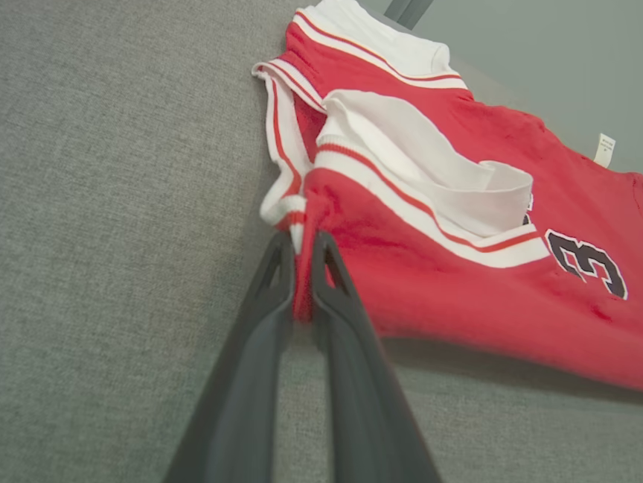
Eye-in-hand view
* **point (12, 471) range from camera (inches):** 4.0
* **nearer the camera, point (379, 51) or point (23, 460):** point (23, 460)
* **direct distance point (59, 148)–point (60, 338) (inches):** 3.0
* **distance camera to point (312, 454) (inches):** 5.6
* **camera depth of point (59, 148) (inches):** 5.4
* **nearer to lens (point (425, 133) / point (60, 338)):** point (60, 338)
